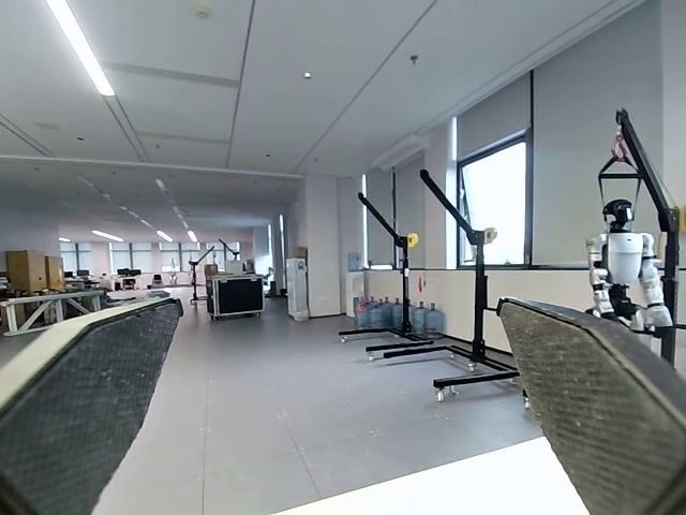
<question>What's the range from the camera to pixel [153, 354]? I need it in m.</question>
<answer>roughly 0.084 m</answer>
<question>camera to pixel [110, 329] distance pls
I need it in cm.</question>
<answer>roughly 6.7 cm</answer>
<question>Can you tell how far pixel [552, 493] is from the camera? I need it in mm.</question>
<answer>roughly 429 mm</answer>
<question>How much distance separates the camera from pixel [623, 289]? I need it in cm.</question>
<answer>roughly 182.6 cm</answer>
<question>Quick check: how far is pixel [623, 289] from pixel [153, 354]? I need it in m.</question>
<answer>roughly 2.379 m</answer>
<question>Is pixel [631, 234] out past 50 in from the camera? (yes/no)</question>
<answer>yes</answer>
